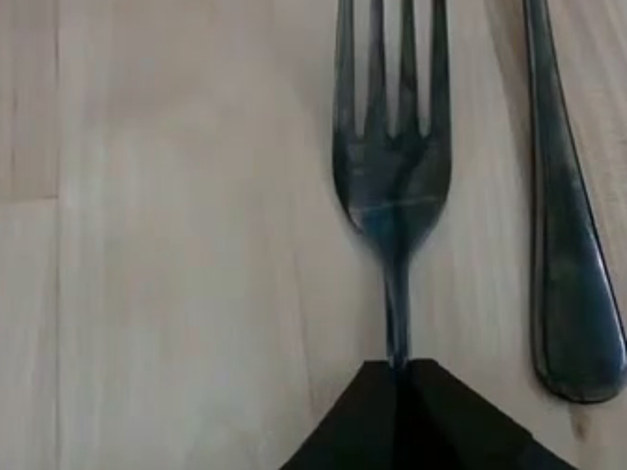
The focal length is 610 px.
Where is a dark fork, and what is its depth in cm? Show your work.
Pixel: (390, 163)
Edge pixels: (333, 155), (450, 155)
Apparent size = 450 - 333 = 117 px
Real size ~ 2.2 cm
Distance = focal length * real size / apparent size = 610 * 2.2 / 117 = 11.5 cm
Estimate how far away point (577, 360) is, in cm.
10.4
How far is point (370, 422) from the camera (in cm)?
7.9
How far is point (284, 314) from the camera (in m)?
0.109
